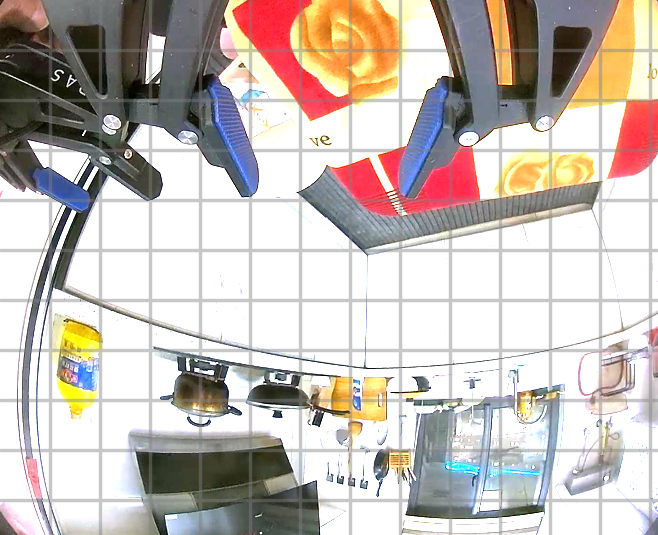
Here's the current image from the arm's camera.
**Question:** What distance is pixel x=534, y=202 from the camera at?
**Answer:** Pixel x=534, y=202 is at a depth of 106.9cm.

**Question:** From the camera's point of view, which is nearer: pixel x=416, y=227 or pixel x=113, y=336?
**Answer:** Between pixel x=416, y=227 and pixel x=113, y=336, the lens is nearest to pixel x=113, y=336.

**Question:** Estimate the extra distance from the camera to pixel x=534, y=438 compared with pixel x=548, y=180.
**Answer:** Pixel x=534, y=438 sits deeper in the scene than pixel x=548, y=180, by 87.7cm.

